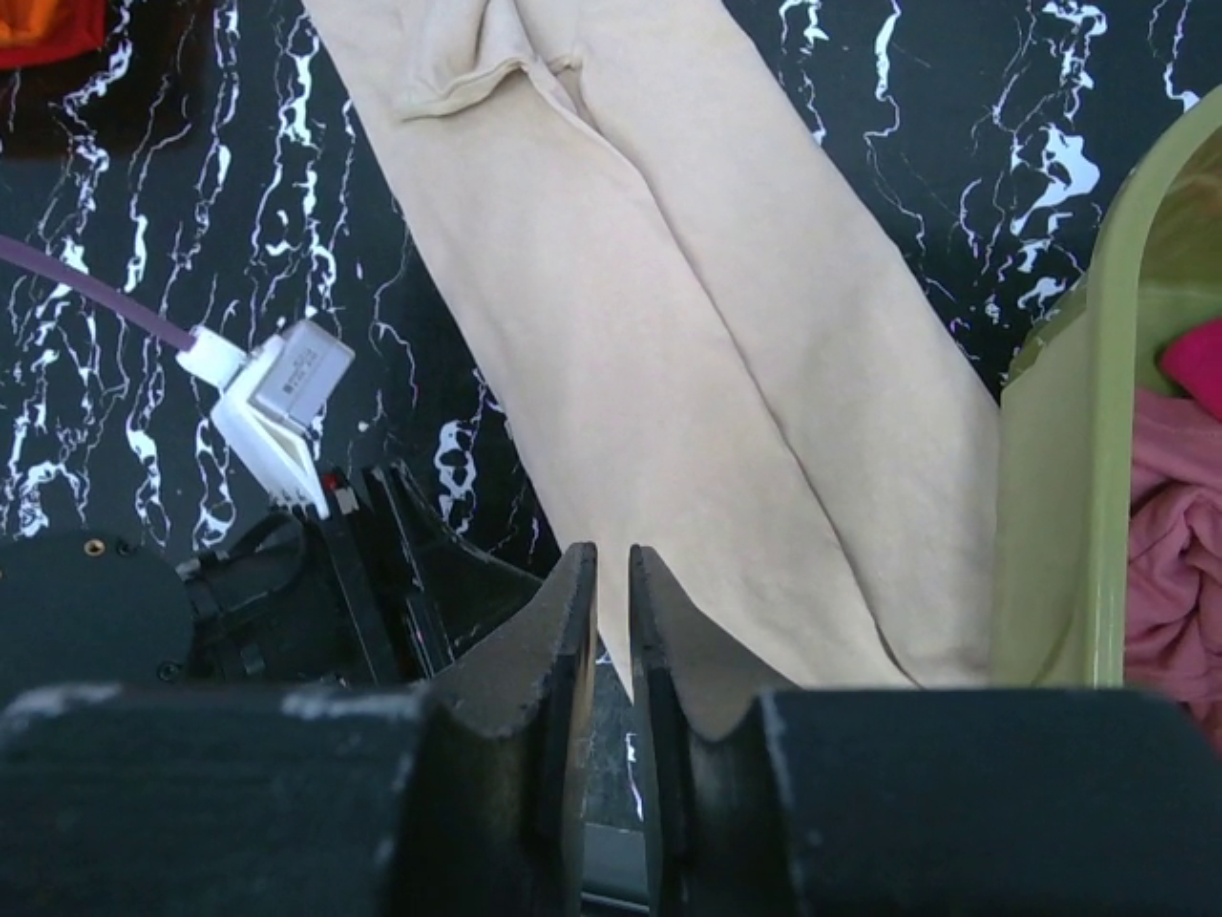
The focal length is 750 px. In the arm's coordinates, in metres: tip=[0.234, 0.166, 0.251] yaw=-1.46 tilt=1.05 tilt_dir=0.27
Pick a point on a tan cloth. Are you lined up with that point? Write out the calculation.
Tan cloth: pixel (715, 354)
Where the gripper would land if lowered straight down: (738, 578)
Gap right in the picture ≈ -0.007 m
Gap up in the picture ≈ 0.115 m
Picture right, in the arm's axes = (cos(yaw), sin(yaw)) = (cos(-1.46), sin(-1.46)) = (0.111, -0.994)
Picture up, in the arm's axes = (-sin(yaw), cos(yaw)) = (0.994, 0.111)
Move = gap right × picture right + gap up × picture up = -0.007 × (0.111, -0.994) + 0.115 × (0.994, 0.111) = (0.114, 0.020) m
New position = tip + move = (0.234, 0.166) + (0.114, 0.020) = (0.348, 0.186) m
Distance to move = √(0.114² + 0.020²) = 0.116 m
Lined up (within 0.02 m)? 0.116 ≥ 0.02, so no
